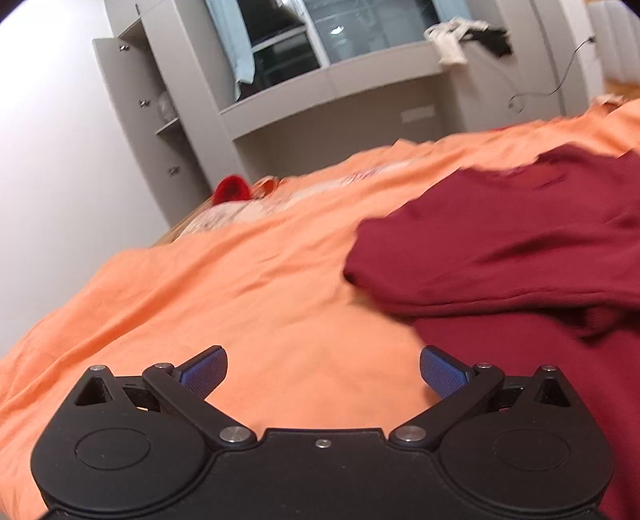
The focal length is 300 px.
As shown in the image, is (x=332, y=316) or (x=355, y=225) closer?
(x=332, y=316)

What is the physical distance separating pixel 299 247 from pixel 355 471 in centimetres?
36.3

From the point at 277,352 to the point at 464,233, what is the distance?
20.7 centimetres

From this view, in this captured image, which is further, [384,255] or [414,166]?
[414,166]

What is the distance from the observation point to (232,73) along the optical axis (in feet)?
5.820

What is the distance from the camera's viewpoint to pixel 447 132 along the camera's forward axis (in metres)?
1.913

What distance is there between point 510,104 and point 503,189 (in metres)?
1.579

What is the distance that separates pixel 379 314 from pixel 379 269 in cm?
4.9

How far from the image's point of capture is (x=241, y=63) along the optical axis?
1635mm

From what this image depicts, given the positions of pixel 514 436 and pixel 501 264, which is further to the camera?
pixel 501 264

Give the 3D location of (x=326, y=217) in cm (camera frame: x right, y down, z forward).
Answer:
(0.1, -8.8, 44.8)

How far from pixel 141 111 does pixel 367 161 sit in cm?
169.1

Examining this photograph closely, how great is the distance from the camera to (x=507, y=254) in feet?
0.693

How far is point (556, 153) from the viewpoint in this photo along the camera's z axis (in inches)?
13.13

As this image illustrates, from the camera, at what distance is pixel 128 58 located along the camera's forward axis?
138.5cm

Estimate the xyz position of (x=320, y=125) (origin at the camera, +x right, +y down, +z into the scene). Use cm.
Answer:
(-4.2, -115.0, 208.3)

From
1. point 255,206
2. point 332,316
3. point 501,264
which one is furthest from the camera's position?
point 255,206

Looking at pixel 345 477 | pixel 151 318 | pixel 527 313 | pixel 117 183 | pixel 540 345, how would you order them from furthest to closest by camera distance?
pixel 117 183 > pixel 151 318 > pixel 527 313 > pixel 540 345 > pixel 345 477

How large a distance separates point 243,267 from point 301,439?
37.1cm

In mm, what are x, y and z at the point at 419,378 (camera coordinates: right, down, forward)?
(54, 59, 161)

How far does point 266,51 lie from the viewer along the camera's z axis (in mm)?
1938

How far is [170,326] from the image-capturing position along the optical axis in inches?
13.08

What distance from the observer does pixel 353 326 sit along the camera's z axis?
9.09 inches
